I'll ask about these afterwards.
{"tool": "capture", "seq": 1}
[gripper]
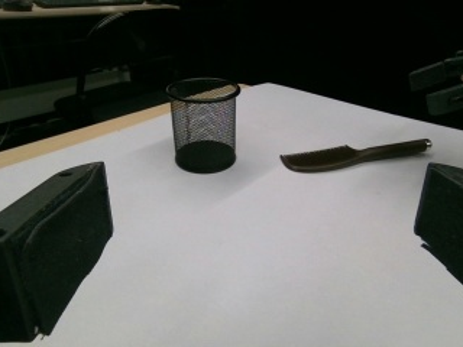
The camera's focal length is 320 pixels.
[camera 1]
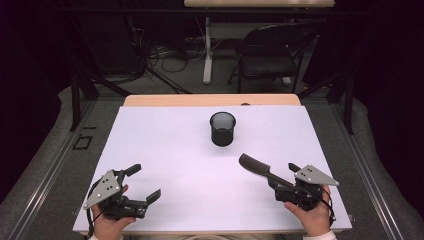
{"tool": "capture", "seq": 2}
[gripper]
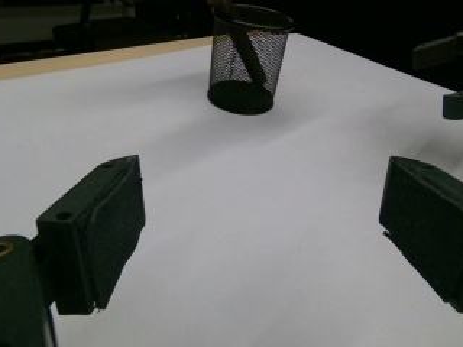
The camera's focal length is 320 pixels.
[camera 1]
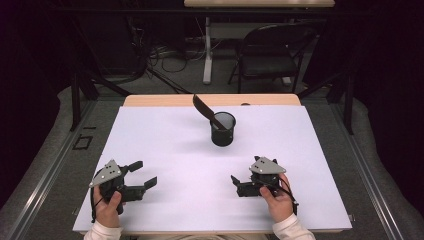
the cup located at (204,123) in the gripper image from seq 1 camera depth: 369 mm.
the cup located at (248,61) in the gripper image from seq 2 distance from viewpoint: 326 mm.
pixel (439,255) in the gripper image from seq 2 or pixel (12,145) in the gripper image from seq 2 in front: Pixel (439,255) in the gripper image from seq 2.
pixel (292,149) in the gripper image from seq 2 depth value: 320 mm.
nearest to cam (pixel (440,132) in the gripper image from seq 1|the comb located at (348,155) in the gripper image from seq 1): The comb located at (348,155) in the gripper image from seq 1.
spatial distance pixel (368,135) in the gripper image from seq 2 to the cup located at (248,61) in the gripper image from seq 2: 167 mm.
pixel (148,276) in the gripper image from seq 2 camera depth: 191 mm.
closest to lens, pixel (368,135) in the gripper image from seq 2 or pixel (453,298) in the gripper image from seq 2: Pixel (453,298) in the gripper image from seq 2.
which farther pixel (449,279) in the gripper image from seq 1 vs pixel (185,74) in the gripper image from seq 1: Pixel (185,74) in the gripper image from seq 1.
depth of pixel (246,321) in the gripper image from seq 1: 231 mm.
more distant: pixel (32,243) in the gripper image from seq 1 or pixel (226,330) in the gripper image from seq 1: Pixel (226,330) in the gripper image from seq 1.
